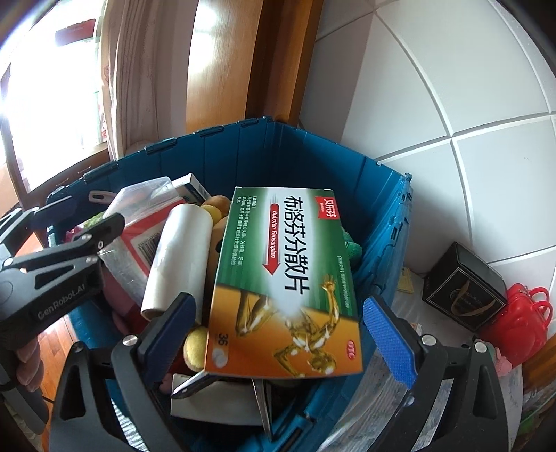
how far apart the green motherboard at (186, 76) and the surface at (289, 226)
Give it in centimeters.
I can't tell, because I don't see any green motherboard.
From the camera's point of view, is the blue plastic crate at (313, 156) more than 36 centimetres away? Answer yes or no.
Yes
Is there a white roll in view? Answer yes or no.
Yes
